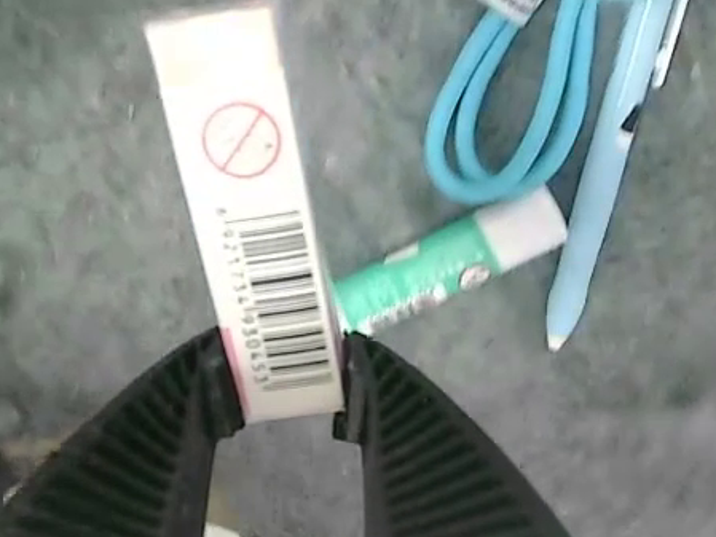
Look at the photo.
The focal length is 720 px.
For the white barcoded bar at (244, 192) versus the pale blue pen at (613, 158), closer to the camera is the white barcoded bar.
The camera is separated from the green-and-white glue stick at (445, 265) by 21 centimeters.
Along the camera's viewing axis, the spot at (137, 505) is 9 centimeters out.
Looking at the spot at (125, 29) and the spot at (185, 321), what sits nearer the lens is the spot at (125, 29).
From the green-and-white glue stick at (445, 265) to the spot at (313, 458) it is 9 centimeters.
The depth at the spot at (313, 458) is 26 centimeters.
